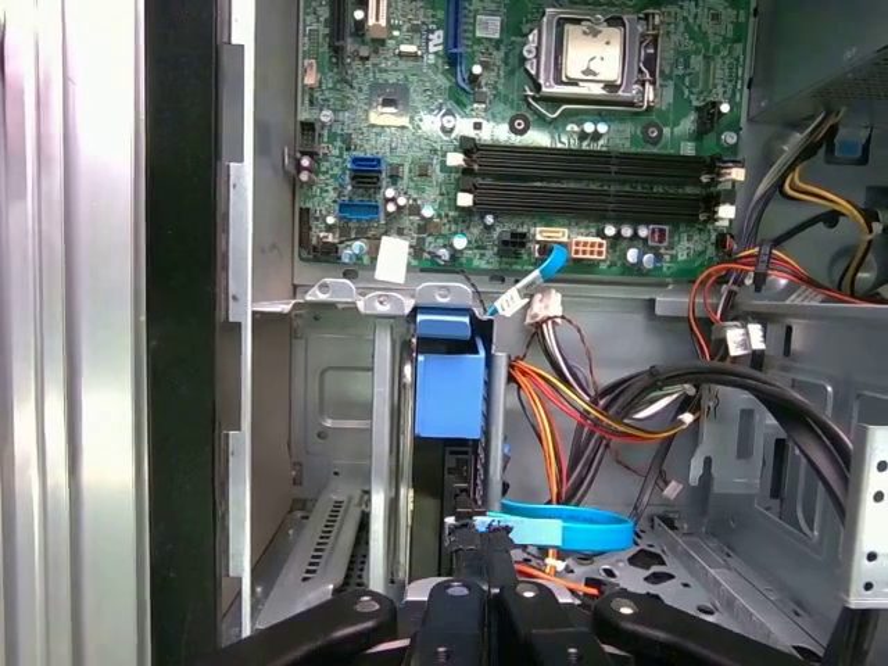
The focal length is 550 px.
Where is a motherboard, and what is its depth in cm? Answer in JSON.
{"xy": [486, 132], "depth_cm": 30.7}
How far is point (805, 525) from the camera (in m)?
0.253
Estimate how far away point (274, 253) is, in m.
0.276
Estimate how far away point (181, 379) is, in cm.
15.4
